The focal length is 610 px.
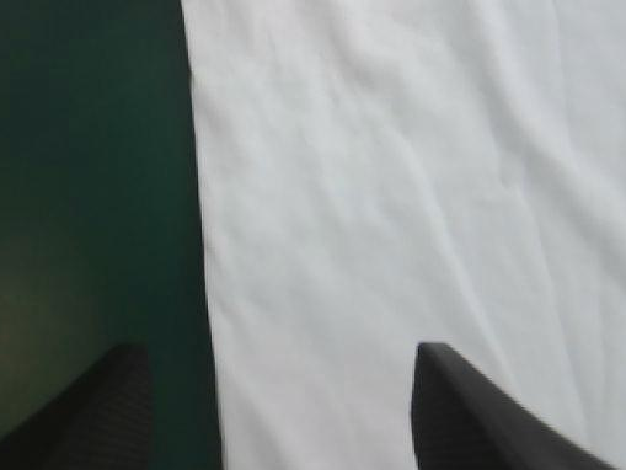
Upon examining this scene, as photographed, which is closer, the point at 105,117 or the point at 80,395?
the point at 80,395

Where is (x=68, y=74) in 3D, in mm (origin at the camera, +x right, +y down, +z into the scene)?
(-84, -55, 205)

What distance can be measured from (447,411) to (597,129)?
15.9 centimetres

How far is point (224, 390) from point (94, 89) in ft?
0.375

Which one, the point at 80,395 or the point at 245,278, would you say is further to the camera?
the point at 245,278

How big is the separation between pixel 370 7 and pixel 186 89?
70 millimetres

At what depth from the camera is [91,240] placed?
0.680 feet

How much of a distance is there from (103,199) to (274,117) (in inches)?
2.60

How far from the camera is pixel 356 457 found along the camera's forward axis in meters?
0.219

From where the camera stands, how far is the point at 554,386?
22.4 centimetres

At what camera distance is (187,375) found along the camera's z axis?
0.696ft

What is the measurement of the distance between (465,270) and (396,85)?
2.75 inches

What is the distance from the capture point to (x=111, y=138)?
0.207 m

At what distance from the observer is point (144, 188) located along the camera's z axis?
0.209 metres

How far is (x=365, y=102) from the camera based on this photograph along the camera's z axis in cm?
21.5

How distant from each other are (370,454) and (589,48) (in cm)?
16.3

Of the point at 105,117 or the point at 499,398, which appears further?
the point at 105,117

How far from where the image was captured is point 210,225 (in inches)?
8.33

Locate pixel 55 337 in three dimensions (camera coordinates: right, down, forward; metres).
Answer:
(-0.089, 0.036, 0.208)

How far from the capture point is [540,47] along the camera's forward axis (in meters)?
0.219

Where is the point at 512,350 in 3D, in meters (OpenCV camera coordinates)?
(0.071, 0.041, 0.222)
